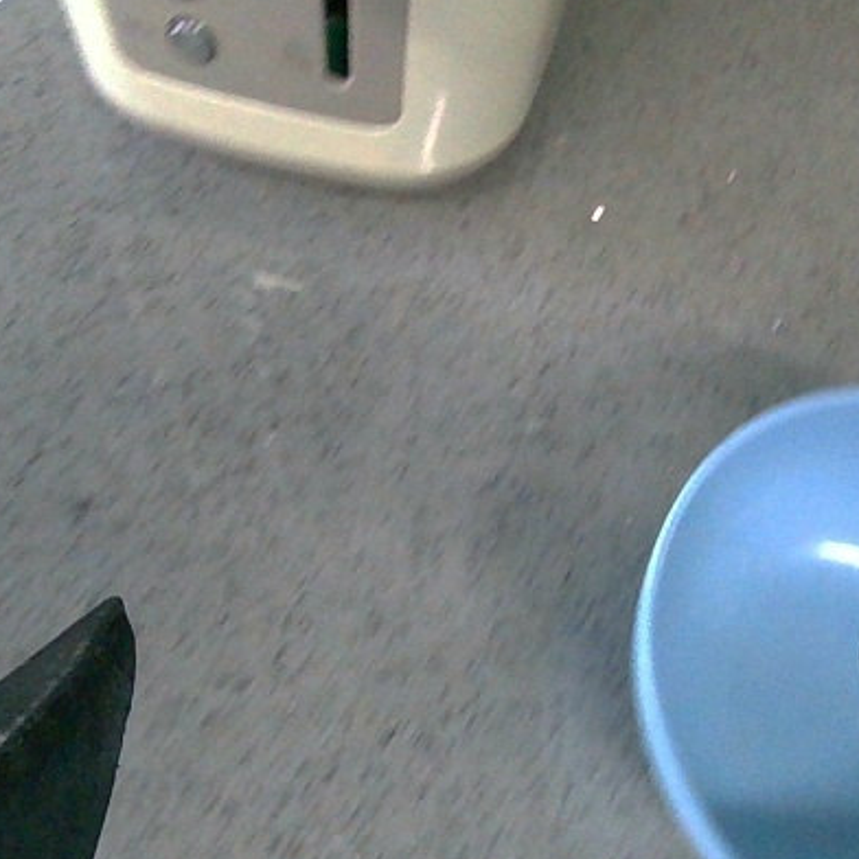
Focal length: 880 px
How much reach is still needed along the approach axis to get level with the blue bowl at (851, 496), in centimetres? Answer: 11.9 centimetres
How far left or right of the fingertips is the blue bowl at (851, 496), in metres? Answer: right: 0.111 metres
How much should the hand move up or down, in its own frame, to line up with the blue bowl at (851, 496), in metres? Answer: down: 0.060 metres
